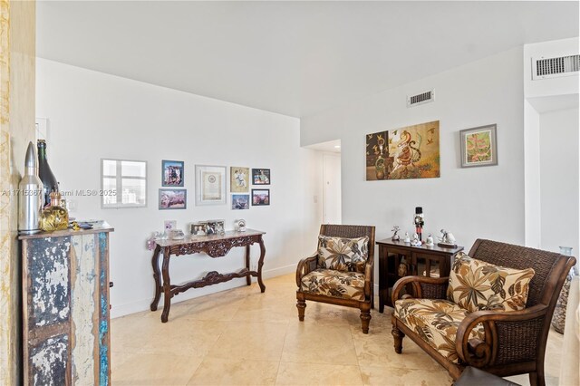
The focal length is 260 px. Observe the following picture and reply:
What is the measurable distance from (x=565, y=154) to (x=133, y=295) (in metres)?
4.77

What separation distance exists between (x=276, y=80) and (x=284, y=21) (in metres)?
1.03

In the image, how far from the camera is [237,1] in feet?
5.74

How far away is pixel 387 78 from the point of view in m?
2.97

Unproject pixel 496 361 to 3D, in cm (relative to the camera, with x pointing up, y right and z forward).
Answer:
(-99, 121, 155)

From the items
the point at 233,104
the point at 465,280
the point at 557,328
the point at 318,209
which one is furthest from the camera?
the point at 318,209

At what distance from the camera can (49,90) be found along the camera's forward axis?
2521 mm

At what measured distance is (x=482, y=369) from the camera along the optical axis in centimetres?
154

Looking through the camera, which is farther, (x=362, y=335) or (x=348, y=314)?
(x=348, y=314)

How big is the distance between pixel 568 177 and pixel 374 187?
186 centimetres

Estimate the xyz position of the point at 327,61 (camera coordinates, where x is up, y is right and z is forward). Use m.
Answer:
(1.28, 0.37, 2.56)

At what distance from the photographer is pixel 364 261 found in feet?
9.36

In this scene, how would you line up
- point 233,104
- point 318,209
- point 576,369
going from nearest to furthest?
1. point 576,369
2. point 233,104
3. point 318,209

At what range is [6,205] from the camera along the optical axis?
0.94m

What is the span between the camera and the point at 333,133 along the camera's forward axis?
13.0 ft

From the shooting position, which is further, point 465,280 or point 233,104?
point 233,104

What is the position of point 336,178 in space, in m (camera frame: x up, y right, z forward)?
(0.30, 0.92, 5.21)

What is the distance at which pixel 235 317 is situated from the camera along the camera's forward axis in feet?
9.23

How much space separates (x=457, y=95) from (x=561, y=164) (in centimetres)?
125

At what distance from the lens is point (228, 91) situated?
3.30 m

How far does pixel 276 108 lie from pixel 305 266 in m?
2.39

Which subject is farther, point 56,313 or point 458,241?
point 458,241

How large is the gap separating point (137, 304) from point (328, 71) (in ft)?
10.9
